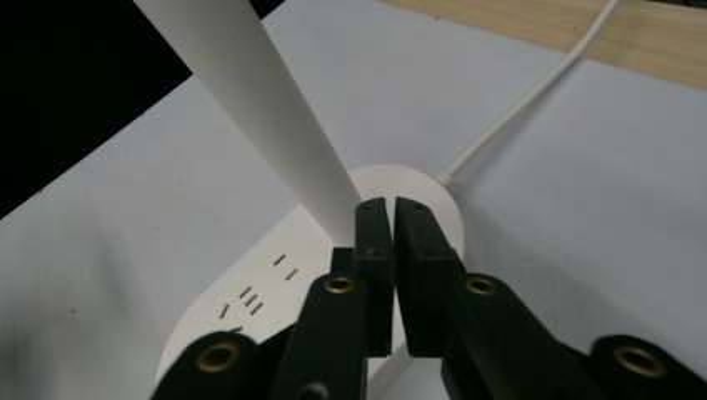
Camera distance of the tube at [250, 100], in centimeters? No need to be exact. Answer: 10 cm
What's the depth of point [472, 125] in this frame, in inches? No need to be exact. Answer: 9 in
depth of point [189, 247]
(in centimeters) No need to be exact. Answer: 27 cm
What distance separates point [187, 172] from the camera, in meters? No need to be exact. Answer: 0.32 m
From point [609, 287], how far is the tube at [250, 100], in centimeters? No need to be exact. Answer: 17 cm
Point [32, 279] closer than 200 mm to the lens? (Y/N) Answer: N
